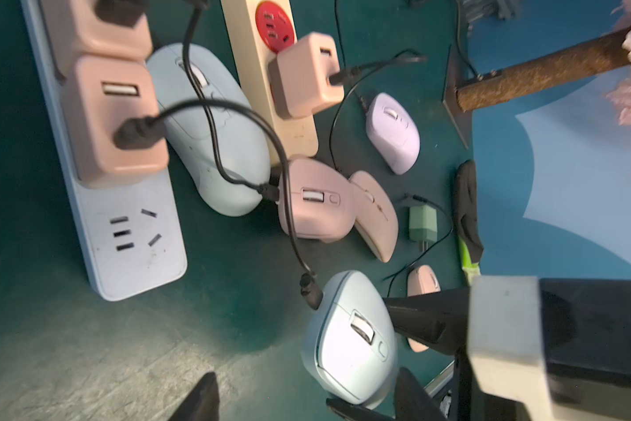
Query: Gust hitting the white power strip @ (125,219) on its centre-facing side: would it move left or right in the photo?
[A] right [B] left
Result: [B]
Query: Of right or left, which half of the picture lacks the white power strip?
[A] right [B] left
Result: [A]
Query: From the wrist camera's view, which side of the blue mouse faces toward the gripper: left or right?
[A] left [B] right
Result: [B]
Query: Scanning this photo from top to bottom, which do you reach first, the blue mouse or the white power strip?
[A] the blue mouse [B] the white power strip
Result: [A]
